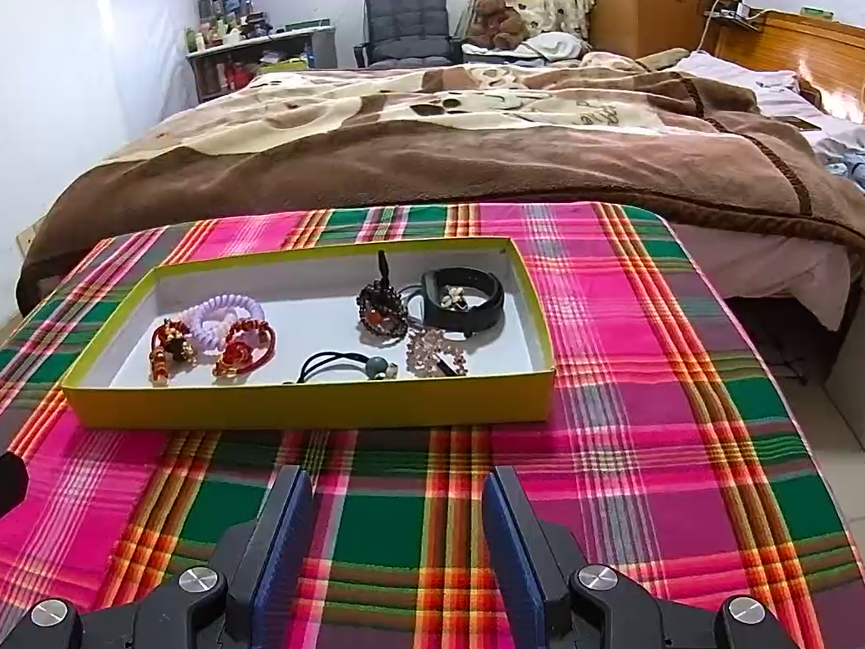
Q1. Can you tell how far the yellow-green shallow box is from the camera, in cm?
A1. 37.1

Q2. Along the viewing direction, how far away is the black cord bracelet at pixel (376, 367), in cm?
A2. 28.4

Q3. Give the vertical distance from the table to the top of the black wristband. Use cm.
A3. 2.3

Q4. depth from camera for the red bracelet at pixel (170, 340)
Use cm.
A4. 31.5

